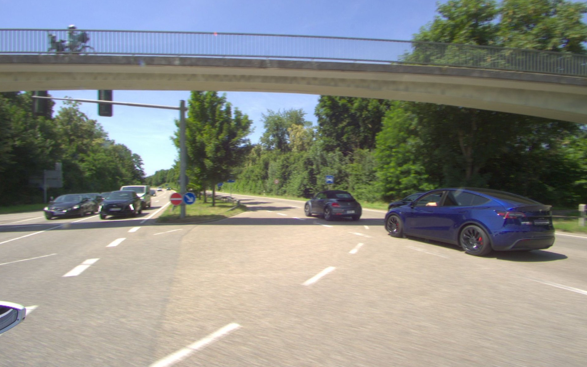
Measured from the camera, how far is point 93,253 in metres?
7.18

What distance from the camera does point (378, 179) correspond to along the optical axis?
28696mm

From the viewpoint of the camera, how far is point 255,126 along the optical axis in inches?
905

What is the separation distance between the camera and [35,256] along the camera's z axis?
710 centimetres

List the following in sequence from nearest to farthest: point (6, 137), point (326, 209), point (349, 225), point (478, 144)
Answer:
point (349, 225) < point (326, 209) < point (478, 144) < point (6, 137)

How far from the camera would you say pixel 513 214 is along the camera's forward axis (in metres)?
6.46

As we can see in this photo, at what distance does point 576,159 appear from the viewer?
26404mm

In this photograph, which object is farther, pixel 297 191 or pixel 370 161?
pixel 297 191

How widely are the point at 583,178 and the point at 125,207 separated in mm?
35339

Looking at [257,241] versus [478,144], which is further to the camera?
[478,144]

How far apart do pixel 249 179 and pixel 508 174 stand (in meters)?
56.3

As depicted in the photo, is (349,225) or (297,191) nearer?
(349,225)

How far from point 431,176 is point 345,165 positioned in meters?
10.1

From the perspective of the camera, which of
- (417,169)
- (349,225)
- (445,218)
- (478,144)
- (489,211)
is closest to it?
(489,211)

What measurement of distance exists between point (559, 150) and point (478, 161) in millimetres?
12790

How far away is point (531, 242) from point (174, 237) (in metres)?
9.22

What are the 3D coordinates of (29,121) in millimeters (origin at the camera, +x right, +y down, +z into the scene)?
(-34224, -7682, 39578)

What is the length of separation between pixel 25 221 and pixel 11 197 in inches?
1035

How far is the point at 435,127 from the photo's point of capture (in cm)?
2124

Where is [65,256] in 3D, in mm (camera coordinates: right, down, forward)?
(-5272, 1618, 7005)

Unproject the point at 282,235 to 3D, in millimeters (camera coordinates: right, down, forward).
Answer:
(-358, 1650, 9998)

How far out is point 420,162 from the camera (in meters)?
26.1

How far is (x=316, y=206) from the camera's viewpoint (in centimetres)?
1634
